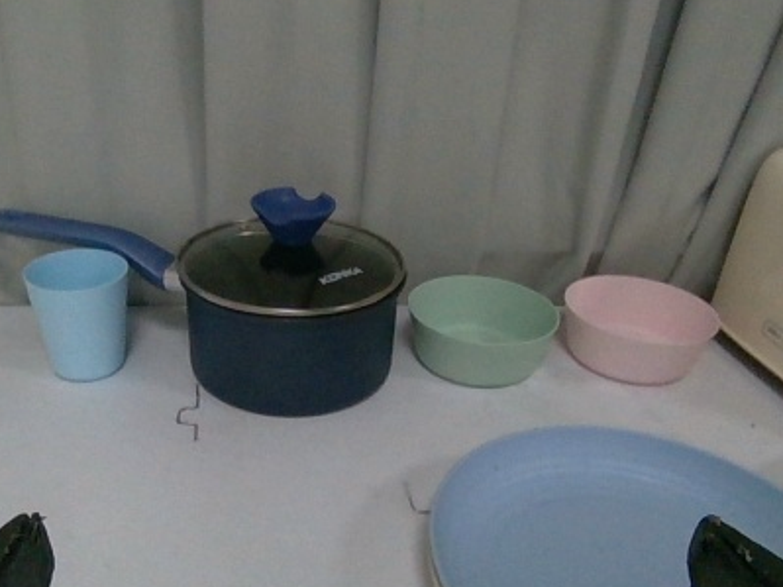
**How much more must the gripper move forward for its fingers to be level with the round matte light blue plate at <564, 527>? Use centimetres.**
26.8

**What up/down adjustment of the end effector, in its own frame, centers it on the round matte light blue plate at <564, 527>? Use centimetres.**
24.5 down

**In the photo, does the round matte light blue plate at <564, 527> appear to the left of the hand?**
No

